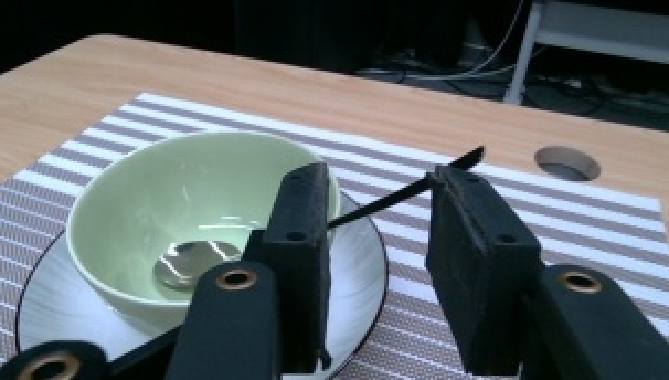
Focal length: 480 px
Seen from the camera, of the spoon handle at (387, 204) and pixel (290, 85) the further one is pixel (290, 85).
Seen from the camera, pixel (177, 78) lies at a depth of 0.492 m.
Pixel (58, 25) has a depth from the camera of 1.218 m.
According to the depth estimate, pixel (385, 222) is 0.319 m from the camera.
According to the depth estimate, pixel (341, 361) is 0.200 m from the camera.
